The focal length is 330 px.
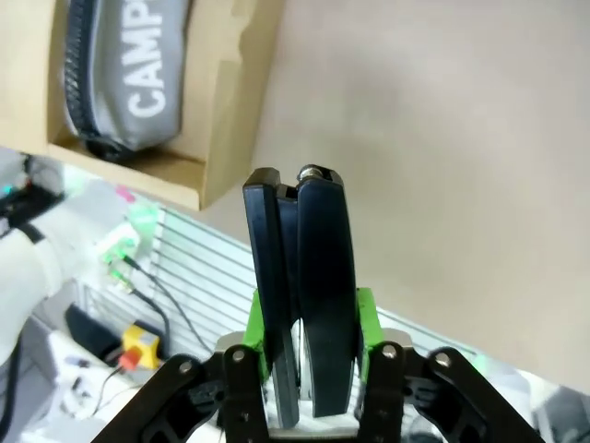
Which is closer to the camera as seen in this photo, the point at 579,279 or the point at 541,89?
the point at 541,89

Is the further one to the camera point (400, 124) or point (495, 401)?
point (400, 124)

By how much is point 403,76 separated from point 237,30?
0.436 feet

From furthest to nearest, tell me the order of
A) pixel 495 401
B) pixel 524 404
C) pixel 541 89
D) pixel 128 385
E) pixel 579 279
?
1. pixel 128 385
2. pixel 524 404
3. pixel 579 279
4. pixel 541 89
5. pixel 495 401

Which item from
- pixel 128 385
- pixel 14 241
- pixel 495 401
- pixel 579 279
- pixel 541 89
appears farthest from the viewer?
pixel 128 385

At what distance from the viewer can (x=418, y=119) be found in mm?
248

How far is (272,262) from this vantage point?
0.372 feet

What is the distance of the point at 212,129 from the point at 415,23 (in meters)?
0.175

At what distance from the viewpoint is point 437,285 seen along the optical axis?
30.6cm

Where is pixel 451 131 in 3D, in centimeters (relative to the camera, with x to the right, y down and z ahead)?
(12.6, -7.8, 24.5)

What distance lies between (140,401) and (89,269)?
0.492 metres

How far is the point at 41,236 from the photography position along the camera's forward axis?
0.389m

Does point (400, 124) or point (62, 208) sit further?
point (62, 208)

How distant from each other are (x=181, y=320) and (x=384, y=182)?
509 mm

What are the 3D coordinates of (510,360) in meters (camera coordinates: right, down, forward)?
(0.255, 0.157, 0.320)

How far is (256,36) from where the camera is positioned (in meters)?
0.206

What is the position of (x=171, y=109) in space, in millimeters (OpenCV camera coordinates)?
(-112, -108, 281)

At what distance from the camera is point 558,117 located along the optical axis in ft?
0.690

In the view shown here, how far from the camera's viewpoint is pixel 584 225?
237 mm

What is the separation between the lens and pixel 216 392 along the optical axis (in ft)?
0.327

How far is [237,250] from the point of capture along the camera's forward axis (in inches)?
20.51

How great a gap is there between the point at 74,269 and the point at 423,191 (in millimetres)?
495

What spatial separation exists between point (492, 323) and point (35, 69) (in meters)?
0.522
